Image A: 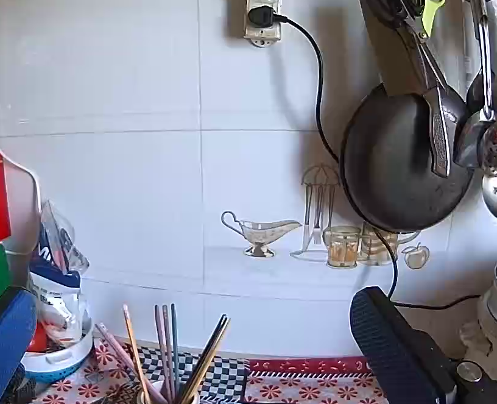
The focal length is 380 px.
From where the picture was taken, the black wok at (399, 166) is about fifty centimetres away.
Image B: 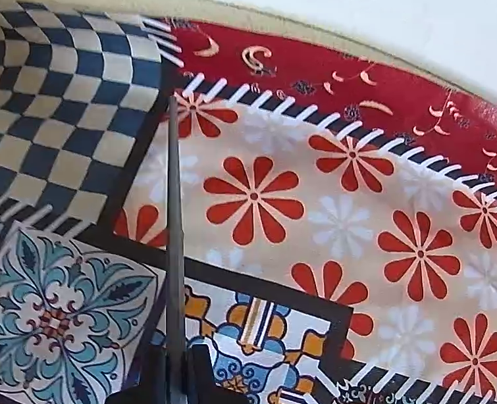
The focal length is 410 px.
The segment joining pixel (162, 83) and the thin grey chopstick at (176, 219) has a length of seven centimetres.
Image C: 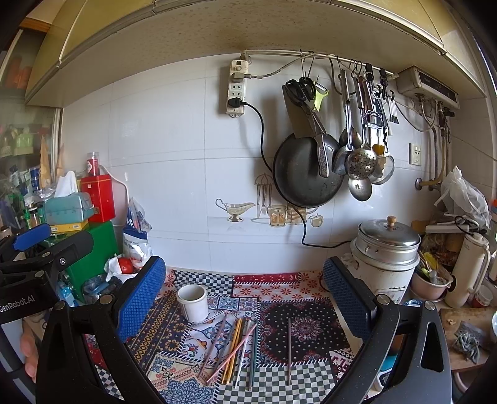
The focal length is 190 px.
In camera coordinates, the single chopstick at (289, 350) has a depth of thirty-eight centimetres.
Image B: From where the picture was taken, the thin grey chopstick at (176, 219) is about fourteen centimetres away.
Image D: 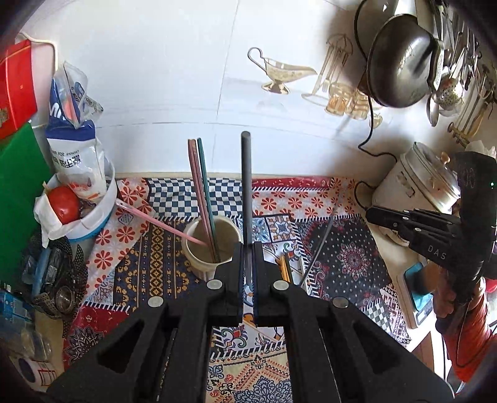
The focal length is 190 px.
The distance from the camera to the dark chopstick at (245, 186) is thirteen centimetres.
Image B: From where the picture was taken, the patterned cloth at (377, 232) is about sixteen centimetres away.
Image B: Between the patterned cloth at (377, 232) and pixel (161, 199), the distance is nine centimetres.
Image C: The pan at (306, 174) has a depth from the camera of fifty-one centimetres.
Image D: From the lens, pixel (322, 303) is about seven centimetres away.
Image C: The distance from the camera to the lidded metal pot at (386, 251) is forty centimetres.
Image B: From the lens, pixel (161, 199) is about fifteen centimetres away.
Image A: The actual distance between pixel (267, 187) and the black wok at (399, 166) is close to twenty-one centimetres.
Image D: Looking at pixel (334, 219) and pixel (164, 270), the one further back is pixel (334, 219).
